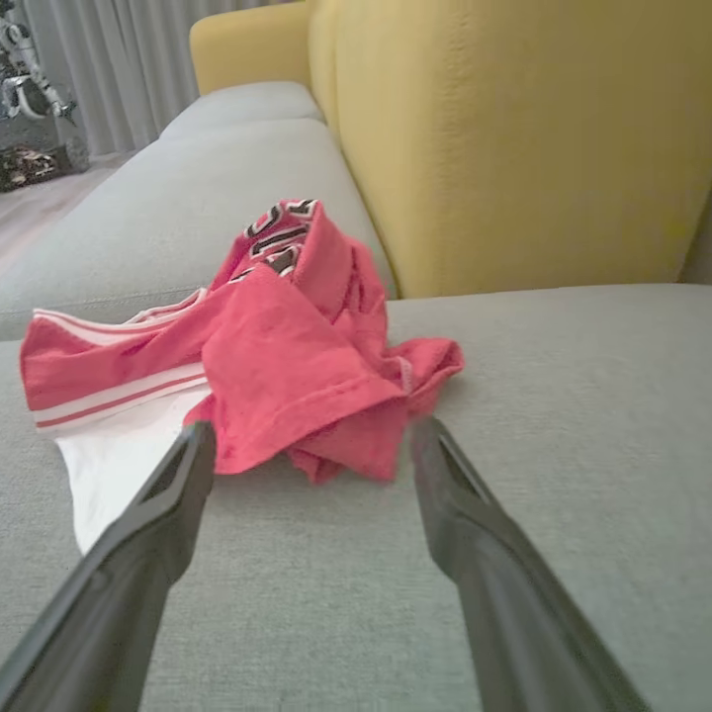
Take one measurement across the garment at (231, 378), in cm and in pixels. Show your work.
Physical size ≈ 21.1 cm
Opposite edges: (58, 443), (385, 322)
Size in the image = √((385 − 58)² + (443 − 322)²) = 349 px
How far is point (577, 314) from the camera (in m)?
0.37
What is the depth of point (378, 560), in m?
0.21
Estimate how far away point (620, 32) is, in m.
0.39
